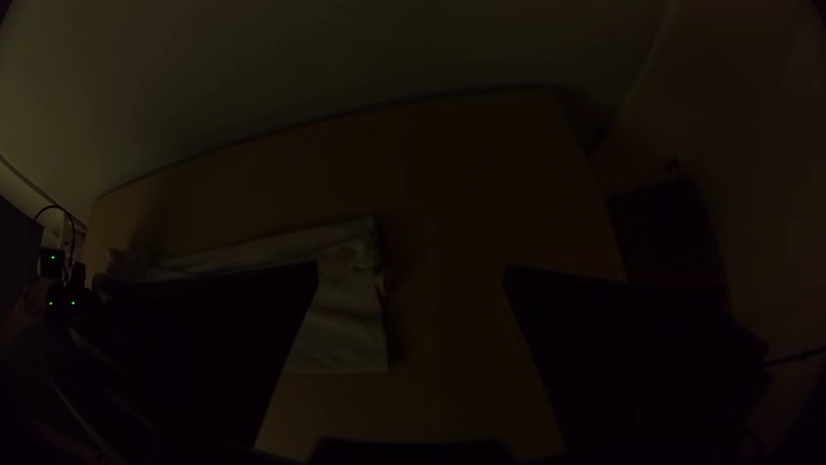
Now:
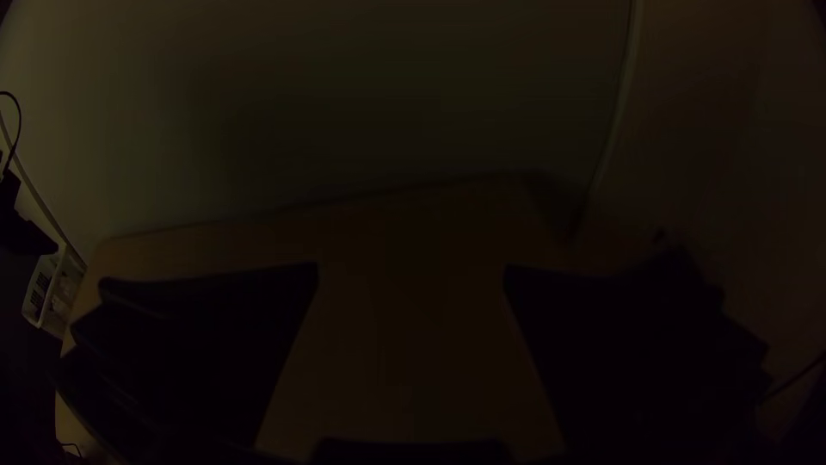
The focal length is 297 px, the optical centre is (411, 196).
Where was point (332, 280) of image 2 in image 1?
[347, 215]
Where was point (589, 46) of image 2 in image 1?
out of view
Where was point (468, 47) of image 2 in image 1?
out of view
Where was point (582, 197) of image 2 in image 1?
[607, 119]
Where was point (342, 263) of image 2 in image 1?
[357, 195]
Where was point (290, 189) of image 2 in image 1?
[289, 107]
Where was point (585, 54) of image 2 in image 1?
out of view
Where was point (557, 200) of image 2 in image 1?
[583, 118]
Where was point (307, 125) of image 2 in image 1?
[306, 34]
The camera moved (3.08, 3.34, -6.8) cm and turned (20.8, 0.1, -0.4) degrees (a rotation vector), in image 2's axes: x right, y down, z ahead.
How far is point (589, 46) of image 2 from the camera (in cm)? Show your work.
In image 1: out of view, so can't triangulate
Depth by eye ~ 42.8 cm
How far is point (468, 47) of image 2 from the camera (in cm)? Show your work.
In image 1: out of view, so can't triangulate
Depth by eye ~ 41.8 cm
